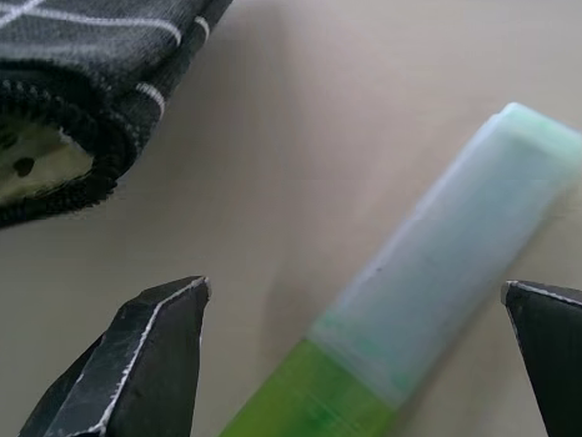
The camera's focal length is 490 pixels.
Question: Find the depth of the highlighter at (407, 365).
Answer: 10.1 centimetres

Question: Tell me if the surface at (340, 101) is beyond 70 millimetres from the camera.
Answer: yes

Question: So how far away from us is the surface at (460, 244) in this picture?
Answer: 11.0 centimetres

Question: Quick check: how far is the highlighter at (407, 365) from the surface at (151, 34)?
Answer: 8.7 centimetres

